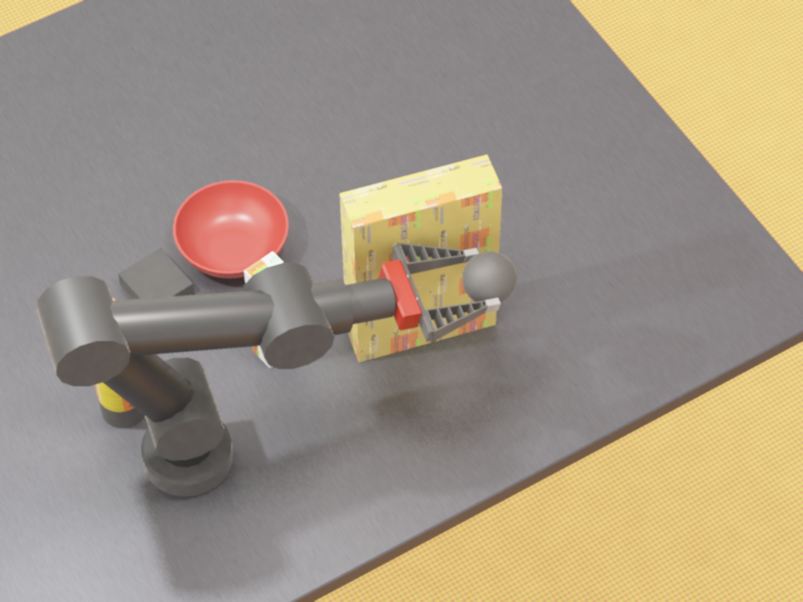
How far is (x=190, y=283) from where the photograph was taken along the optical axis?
3.045 meters

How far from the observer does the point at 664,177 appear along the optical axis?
3171mm

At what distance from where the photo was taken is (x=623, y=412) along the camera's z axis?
295.8cm

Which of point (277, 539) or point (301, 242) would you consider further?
point (301, 242)

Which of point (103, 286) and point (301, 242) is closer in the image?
point (103, 286)

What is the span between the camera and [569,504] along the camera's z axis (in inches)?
153.62

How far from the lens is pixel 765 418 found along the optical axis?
13.109 feet

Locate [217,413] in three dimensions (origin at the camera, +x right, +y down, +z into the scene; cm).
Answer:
(-22.2, 13.6, 280.5)

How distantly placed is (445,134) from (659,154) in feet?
0.974

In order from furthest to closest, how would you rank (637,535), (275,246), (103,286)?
(637,535) > (275,246) > (103,286)

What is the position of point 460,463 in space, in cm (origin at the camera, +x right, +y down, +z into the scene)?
(7.4, 20.4, 291.7)

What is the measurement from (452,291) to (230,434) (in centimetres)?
33.5

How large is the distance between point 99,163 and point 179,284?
255 millimetres

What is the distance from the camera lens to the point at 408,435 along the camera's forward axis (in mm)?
2941

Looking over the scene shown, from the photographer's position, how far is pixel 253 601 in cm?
280.9

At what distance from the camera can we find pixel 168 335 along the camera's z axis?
103.97 inches

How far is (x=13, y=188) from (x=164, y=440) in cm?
55.8

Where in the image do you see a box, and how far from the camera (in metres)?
(425, 219), 2.795 metres
